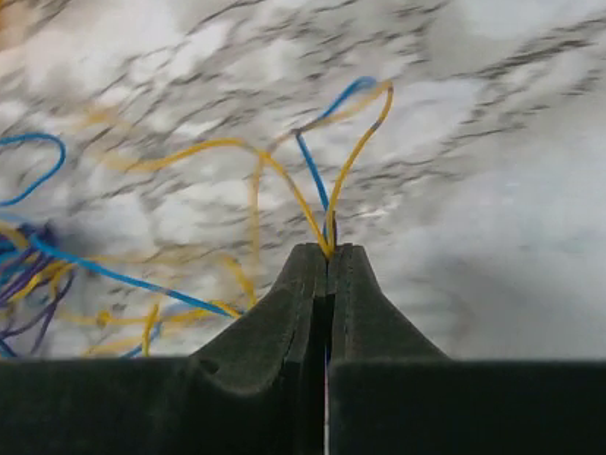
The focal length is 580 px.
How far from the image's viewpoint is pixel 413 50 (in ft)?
0.615

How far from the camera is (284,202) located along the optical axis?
21.0cm

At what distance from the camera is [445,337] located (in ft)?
0.593

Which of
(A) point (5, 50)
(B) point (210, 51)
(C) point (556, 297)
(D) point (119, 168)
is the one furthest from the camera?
(A) point (5, 50)

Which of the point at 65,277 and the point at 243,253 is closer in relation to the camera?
the point at 243,253

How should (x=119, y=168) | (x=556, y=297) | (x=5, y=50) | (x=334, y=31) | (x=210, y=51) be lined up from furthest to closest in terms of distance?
(x=5, y=50) → (x=119, y=168) → (x=210, y=51) → (x=334, y=31) → (x=556, y=297)

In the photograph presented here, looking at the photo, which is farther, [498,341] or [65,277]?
[65,277]

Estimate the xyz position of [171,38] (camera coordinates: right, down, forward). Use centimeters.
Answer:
(-5.4, -7.8, 23.8)

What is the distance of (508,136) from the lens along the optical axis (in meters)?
0.172

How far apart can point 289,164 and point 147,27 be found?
0.094 metres

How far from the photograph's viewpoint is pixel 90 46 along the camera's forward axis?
0.855 ft

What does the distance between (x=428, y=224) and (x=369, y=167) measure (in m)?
0.028

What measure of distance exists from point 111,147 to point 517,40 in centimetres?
17.1

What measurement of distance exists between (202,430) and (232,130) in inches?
7.43

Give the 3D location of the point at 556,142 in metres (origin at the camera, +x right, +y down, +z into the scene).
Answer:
(0.076, -0.025, 0.165)

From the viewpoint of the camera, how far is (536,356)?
0.168 m

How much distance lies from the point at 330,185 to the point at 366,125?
0.025 m

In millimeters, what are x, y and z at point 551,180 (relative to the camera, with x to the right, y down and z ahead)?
(74, -14, 166)

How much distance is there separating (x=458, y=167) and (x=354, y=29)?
0.205 feet

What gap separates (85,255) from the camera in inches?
10.11

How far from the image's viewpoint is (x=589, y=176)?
0.161 m

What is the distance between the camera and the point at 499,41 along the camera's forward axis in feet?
0.569
